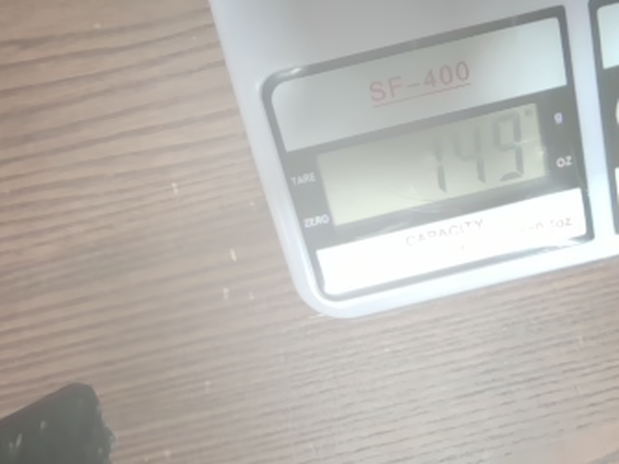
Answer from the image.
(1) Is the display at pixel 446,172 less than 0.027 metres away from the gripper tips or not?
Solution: no
